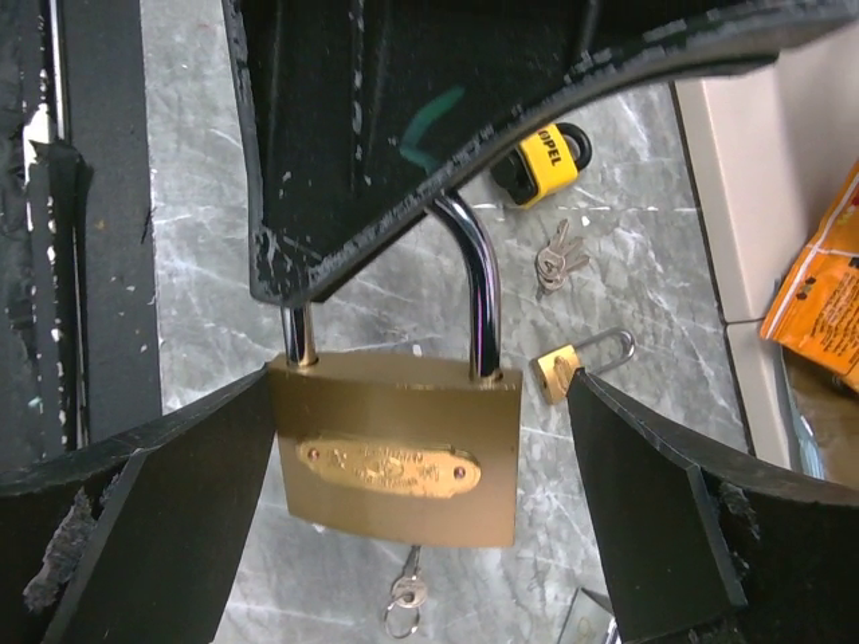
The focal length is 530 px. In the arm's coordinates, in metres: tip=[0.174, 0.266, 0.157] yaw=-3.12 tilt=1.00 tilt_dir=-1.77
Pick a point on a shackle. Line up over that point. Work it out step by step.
Shackle: pixel (451, 211)
Going straight down, the gripper lands at: (420, 384)
Gap right in the image ~ -0.005 m (measured parallel to the ground, though from here the point appears right of the landing spot)
Gap up in the image ~ 0.038 m
Image right, in the arm's axes = (cos(yaw), sin(yaw)) = (cos(-3.12), sin(-3.12)) = (-1.000, -0.022)
Image up, in the arm's axes = (-sin(yaw), cos(yaw)) = (0.022, -1.000)
Move = gap right * image right + gap up * image up = -0.005 * (-1.000, -0.022) + 0.038 * (0.022, -1.000) = (0.006, -0.038) m
Goal = tip + move = (0.174, 0.266) + (0.006, -0.038) = (0.180, 0.228) m
Distance to move = sqrt(0.006**2 + (-0.038)**2) = 0.038 m
Already lined up (within 0.02 m)? 0.038 >= 0.02, so no
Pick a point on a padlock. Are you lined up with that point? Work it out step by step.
Padlock: pixel (397, 443)
Going straight down, the gripper lands at: (420, 384)
Gap right in the image ~ -0.010 m
Gap up in the image ~ -0.014 m
Image right, in the arm's axes = (cos(yaw), sin(yaw)) = (cos(-3.12), sin(-3.12)) = (-1.000, -0.022)
Image up, in the arm's axes = (-sin(yaw), cos(yaw)) = (0.022, -1.000)
Move = gap right * image right + gap up * image up = -0.010 * (-1.000, -0.022) + (-0.014) * (0.022, -1.000) = (0.010, 0.014) m
Goal = tip + move = (0.174, 0.266) + (0.010, 0.014) = (0.184, 0.280) m
Distance to move = sqrt(0.010**2 + 0.014**2) = 0.017 m
Lined up (within 0.02 m)? 0.017 < 0.02, so yes
